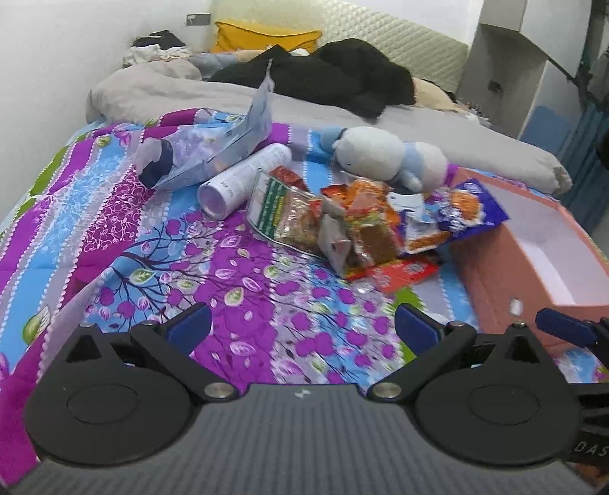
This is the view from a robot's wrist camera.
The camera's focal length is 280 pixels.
deeper object, the blue-purple packet at (464, 213) vs the white plush toy at (385, 156):
white plush toy
deeper object, the open pink box at (491, 282) vs the white tube at (244, 181):
white tube
deeper object, pixel (351, 45) vs the green label at (278, 208):
pixel (351, 45)
deeper object, pixel (277, 290) vs the flat red packet at (400, 272):
flat red packet at (400, 272)
deeper object, pixel (182, 11) vs pixel (292, 65):
pixel (182, 11)
nearer the camera, pixel (329, 75) or pixel (150, 52):
pixel (329, 75)
est. distance the green label at (278, 208) to the open pink box at (491, 282) (centimeters):
31
pixel (258, 344) distance from viewpoint (centimeters):
26
